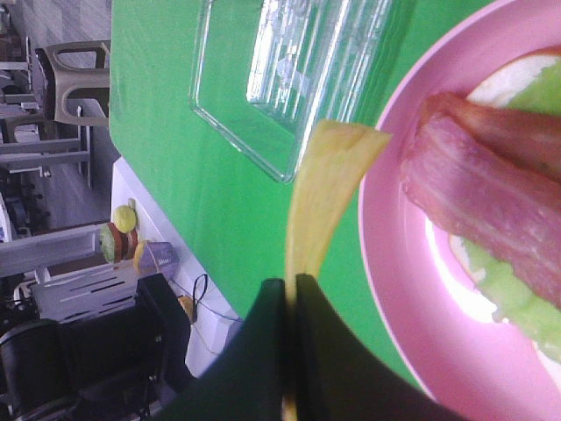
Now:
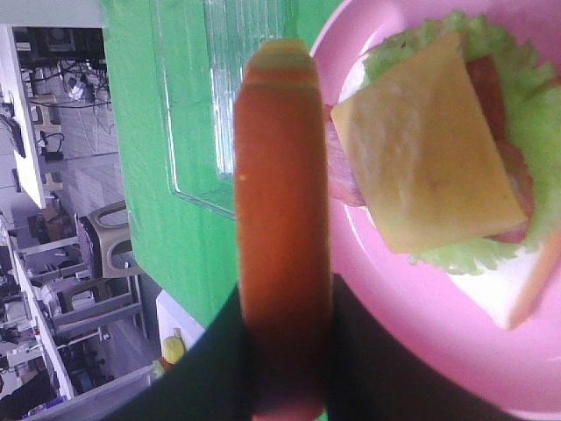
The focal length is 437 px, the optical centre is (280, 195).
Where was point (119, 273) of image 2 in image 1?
[72, 119]
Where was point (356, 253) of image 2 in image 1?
[414, 264]
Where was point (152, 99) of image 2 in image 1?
out of view
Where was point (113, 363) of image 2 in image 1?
[50, 200]
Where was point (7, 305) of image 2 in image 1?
out of view
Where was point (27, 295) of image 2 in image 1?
out of view
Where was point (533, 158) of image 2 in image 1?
out of view
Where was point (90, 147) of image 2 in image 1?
out of view
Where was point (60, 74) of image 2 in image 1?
out of view
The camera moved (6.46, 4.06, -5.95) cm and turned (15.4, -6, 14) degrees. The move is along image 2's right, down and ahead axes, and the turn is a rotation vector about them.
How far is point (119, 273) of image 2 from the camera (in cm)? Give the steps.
Match in image 1: (72, 119)
Lens distortion: small
Corrected for the turn = (72, 119) rotated by (-15.4, 6, -14) degrees = (127, 282)
Parallax in y = 282 - 273 = 9 px, too small to triangulate
Estimated depth ≈ 203.0 cm
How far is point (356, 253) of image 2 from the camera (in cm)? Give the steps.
Match in image 1: (414, 264)
Lens distortion: small
Corrected for the turn = (414, 264) rotated by (-15.4, 6, -14) degrees = (508, 351)
Parallax in x = 508 - 356 = 152 px
Pixels from centre = 508 - 280 = 228 px
Depth = (focal length · move right - pixels from centre · move ahead) / parallax = (437 · 6.46 - 228 · (-5.95)) / 152 = (2823.02 - (-1356.6)) / 152 = 4179.62 / 152 = 27.5 cm
